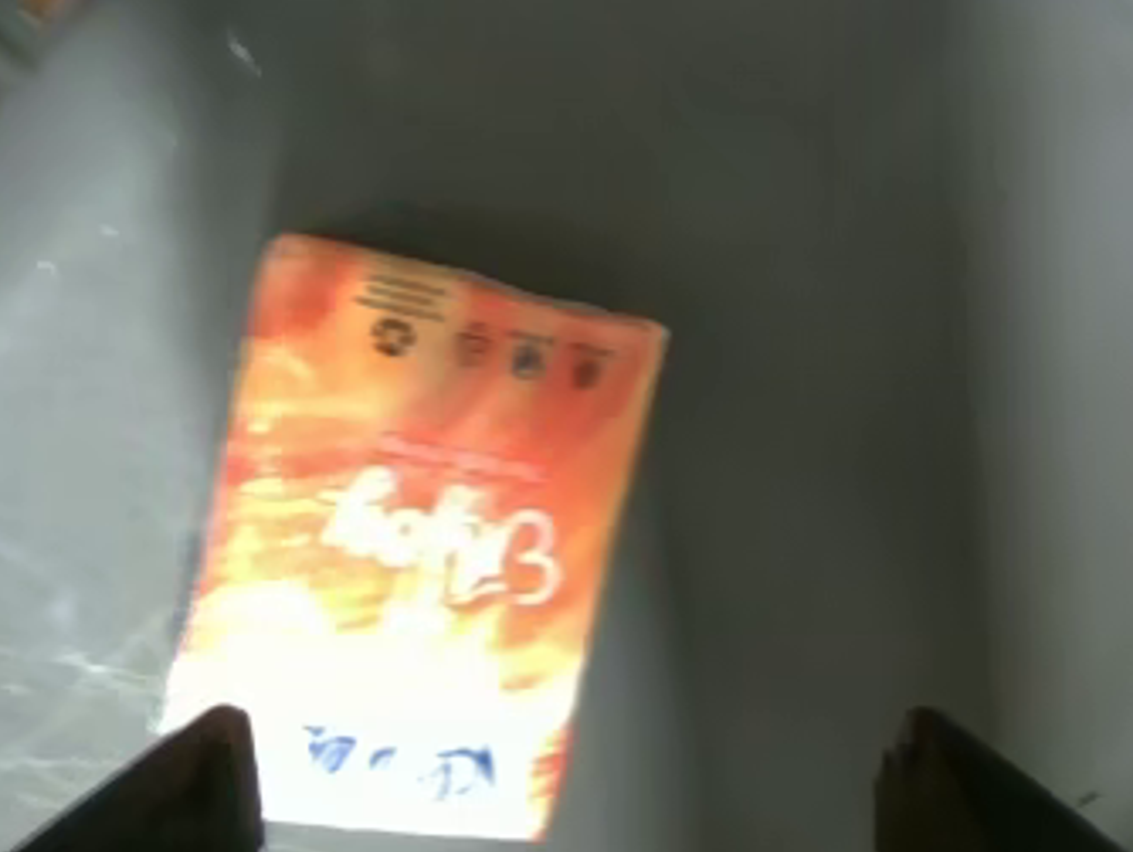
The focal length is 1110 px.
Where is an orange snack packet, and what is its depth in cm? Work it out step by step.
Position in the image: (442, 395)
Opposite edges: (211, 509), (597, 600)
Size in the image = √((597 − 211)² + (600 − 509)²) = 397 px
Real size ≈ 5.1 cm
Distance = focal length × real size / size in the image = 1110 × 5.1 / 397 = 14.3 cm
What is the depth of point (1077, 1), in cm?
18.6
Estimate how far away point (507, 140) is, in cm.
16.4
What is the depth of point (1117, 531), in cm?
20.2
